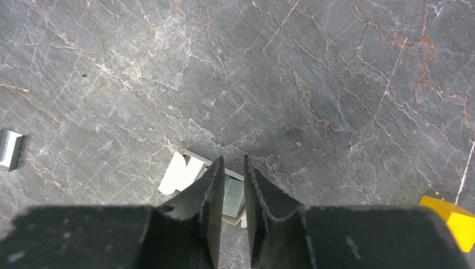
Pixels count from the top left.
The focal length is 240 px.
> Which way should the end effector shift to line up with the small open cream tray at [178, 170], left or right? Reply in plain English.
To center on the small open cream tray at [178, 170], the arm must translate left.
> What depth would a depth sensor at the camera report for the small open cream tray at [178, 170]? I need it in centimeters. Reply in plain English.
Seen from the camera, the small open cream tray at [178, 170] lies at a depth of 15.4 cm.
